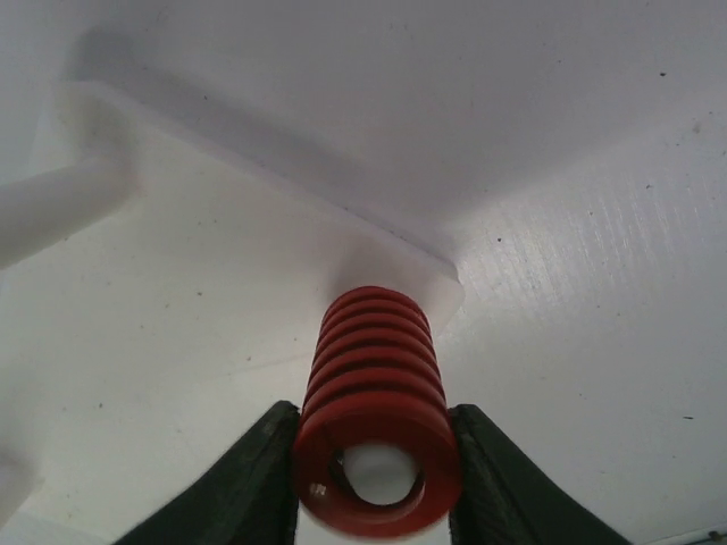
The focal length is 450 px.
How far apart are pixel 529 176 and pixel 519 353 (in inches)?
2.36

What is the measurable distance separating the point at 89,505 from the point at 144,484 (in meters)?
0.03

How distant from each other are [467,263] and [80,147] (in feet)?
0.37

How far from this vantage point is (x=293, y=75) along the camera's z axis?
11.5cm

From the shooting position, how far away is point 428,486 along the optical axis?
77 mm

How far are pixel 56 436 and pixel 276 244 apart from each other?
0.11 metres

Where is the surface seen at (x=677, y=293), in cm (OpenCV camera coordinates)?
(10.1, 0.6, 14.2)

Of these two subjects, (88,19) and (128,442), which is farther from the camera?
(128,442)

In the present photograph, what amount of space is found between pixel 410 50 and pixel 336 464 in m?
0.10

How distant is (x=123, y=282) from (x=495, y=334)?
0.12 m

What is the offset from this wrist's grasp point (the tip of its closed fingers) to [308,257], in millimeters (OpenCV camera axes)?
(-17, -38, 30)

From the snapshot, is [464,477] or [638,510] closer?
[464,477]

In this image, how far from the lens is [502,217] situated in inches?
5.14

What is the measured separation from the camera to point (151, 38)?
111mm

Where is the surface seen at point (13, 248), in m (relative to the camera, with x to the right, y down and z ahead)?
(-0.058, -0.004, 0.072)

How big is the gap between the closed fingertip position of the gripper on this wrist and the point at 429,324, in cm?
4.8

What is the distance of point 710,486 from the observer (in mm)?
178

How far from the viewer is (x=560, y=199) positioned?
129mm

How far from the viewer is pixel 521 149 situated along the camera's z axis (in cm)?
12.3

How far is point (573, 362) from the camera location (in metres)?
0.15

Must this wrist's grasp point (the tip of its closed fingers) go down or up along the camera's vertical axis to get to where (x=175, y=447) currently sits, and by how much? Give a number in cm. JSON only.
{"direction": "down", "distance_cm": 2.8}

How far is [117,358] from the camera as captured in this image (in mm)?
139

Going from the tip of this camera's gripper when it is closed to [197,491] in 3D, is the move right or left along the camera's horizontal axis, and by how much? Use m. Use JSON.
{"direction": "left", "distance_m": 0.023}

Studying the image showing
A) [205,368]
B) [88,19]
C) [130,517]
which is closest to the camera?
[88,19]

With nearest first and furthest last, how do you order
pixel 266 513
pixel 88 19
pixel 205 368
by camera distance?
pixel 266 513
pixel 88 19
pixel 205 368

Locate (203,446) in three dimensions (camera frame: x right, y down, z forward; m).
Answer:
(-0.056, 0.060, 0.154)
